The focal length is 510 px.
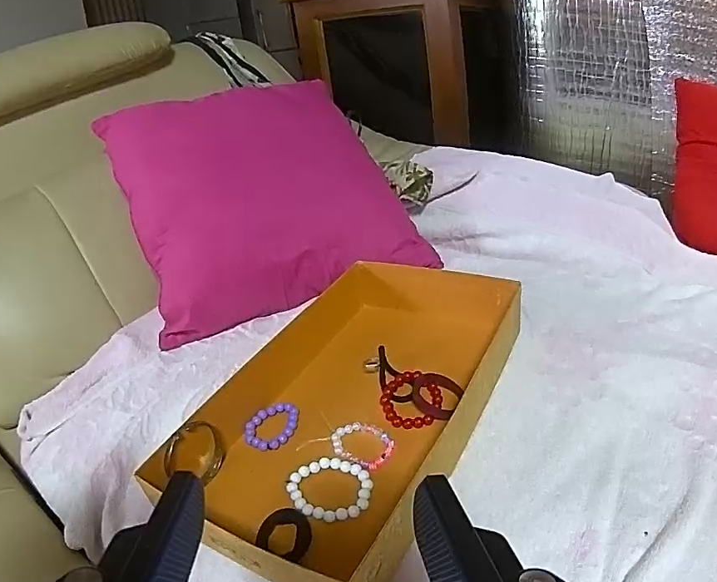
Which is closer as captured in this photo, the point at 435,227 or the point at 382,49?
the point at 435,227

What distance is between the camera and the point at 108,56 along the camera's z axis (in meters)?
0.769

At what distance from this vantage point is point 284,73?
1.139m

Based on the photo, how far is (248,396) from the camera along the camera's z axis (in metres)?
0.464

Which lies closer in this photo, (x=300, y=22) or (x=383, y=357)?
(x=383, y=357)

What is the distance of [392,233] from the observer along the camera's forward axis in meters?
0.712

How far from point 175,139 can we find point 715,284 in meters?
0.790

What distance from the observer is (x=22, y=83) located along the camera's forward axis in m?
0.654

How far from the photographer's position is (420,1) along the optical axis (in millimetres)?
958

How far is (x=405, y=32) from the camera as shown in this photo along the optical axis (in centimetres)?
102.4

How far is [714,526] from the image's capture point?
0.981ft

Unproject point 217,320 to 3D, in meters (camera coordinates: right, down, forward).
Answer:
(-0.174, 0.035, 0.616)

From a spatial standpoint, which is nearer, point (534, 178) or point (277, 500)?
point (277, 500)

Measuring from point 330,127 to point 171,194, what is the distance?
272 millimetres

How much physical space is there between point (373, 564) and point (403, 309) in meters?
0.367

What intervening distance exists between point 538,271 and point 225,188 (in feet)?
1.442

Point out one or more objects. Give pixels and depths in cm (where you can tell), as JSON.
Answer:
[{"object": "gold bangle", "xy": [193, 449]}, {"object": "silver foil panel", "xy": [612, 39], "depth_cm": 94.8}, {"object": "pink bead bracelet", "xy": [362, 446]}, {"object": "black ring", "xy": [285, 535]}, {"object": "white bead bracelet", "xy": [330, 487]}, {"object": "white-covered table", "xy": [670, 446], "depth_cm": 38.2}]

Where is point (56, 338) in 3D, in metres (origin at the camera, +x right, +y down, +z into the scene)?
(-0.391, 0.055, 0.581)
